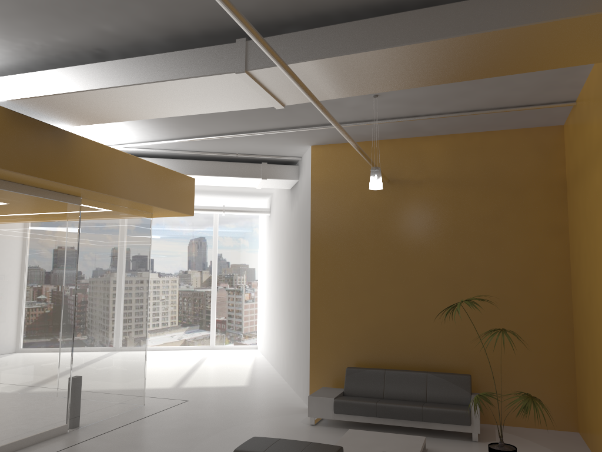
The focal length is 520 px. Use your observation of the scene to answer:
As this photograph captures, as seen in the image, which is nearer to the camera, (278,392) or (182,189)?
(182,189)

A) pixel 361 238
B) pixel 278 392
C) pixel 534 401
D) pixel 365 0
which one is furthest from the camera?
pixel 278 392

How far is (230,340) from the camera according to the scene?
16.5 meters

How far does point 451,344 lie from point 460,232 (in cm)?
176

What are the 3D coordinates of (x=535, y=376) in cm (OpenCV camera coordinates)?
(346, 221, 768)

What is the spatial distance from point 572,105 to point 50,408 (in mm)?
8004

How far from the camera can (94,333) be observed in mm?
7749

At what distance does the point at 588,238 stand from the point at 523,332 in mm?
2054

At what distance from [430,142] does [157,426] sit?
6.07 metres

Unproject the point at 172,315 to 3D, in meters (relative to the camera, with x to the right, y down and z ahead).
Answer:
(-4.00, 2.79, 16.24)

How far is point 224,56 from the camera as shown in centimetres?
491

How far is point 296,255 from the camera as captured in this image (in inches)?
407

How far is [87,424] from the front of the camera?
24.8ft

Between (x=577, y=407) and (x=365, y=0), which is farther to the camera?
(x=577, y=407)

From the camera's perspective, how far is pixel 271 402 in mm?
9158

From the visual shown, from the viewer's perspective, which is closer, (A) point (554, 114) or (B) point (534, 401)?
(B) point (534, 401)

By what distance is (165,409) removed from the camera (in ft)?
28.1

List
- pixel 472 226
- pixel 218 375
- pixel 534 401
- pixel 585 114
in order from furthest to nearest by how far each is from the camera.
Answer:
1. pixel 218 375
2. pixel 472 226
3. pixel 585 114
4. pixel 534 401

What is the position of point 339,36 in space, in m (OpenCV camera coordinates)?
(0.34, -1.65, 4.55)

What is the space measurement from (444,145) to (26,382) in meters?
6.93

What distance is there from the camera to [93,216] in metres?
7.79

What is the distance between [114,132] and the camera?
855cm

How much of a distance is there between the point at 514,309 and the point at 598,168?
2868 mm
